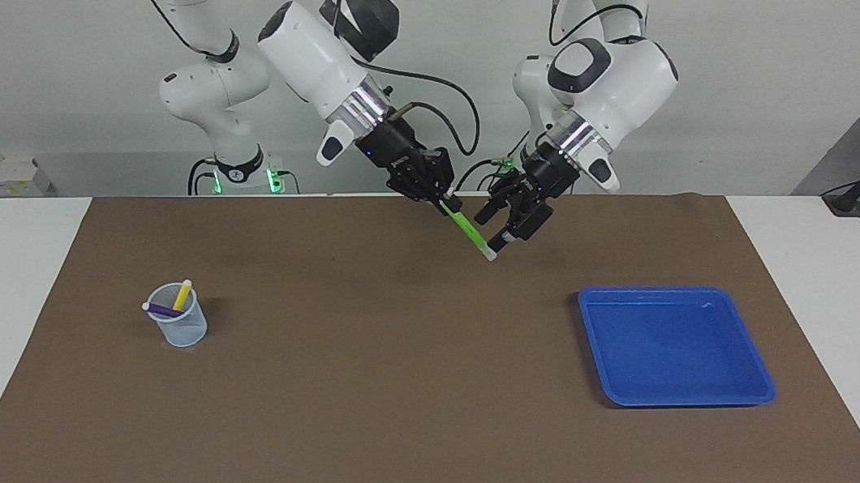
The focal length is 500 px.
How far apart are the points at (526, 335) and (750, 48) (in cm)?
140.9
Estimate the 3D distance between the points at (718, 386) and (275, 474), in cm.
84.1
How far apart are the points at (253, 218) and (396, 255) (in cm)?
36.1
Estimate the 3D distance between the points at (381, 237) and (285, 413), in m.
0.466
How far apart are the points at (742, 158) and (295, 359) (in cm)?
203.9
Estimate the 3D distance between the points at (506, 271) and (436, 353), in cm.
26.7
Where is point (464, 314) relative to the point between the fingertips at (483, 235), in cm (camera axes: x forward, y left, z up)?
25.3, -0.3, -13.7
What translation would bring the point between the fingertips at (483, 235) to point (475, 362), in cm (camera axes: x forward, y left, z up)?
18.5, -1.6, -22.9
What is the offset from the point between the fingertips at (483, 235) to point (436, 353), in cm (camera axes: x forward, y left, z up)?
19.6, 6.1, -21.3
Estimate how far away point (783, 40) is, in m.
1.624
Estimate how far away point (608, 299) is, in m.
1.054
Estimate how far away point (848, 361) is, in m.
0.998
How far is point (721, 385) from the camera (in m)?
0.958
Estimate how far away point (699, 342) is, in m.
1.013
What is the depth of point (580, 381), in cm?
95.7
